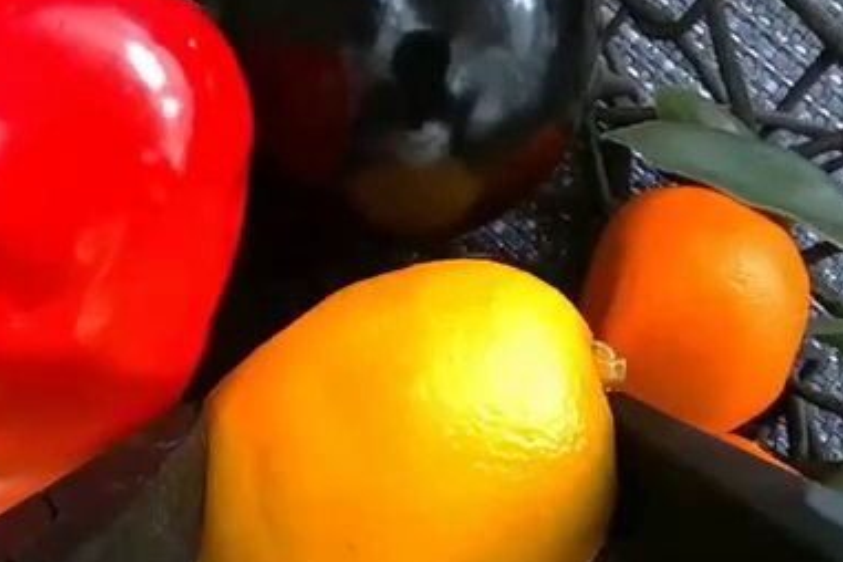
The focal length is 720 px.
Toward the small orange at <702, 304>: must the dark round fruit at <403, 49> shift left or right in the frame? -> Right.
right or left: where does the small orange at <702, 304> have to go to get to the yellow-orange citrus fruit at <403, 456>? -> Left.
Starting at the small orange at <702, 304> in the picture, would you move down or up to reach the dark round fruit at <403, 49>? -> Up.
